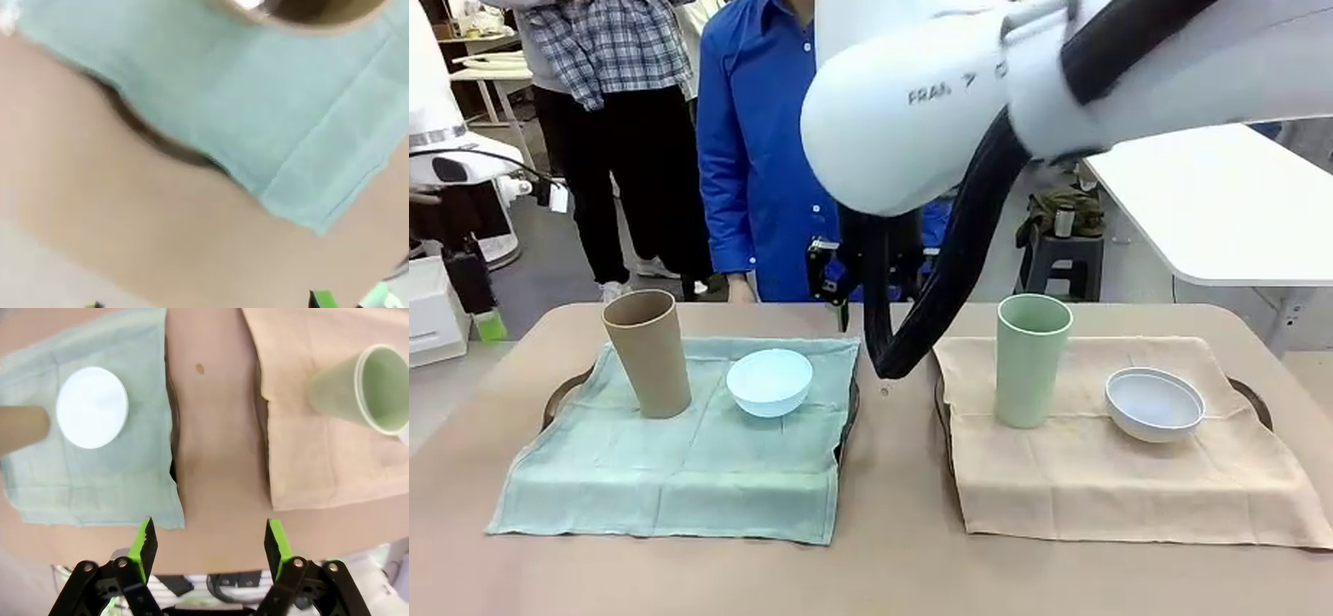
Compute the depth of the spot at pixel (332, 42) in camera coordinates. Reply in plain English. Answer: Seen from the camera, the spot at pixel (332, 42) lies at a depth of 29.0 centimeters.
Compute the depth of the spot at pixel (127, 156) in camera coordinates. Reply in plain English. Answer: Seen from the camera, the spot at pixel (127, 156) lies at a depth of 30.9 centimeters.
Compute the depth of the spot at pixel (9, 23) in camera coordinates. Reply in plain English. Answer: Seen from the camera, the spot at pixel (9, 23) lies at a depth of 26.9 centimeters.
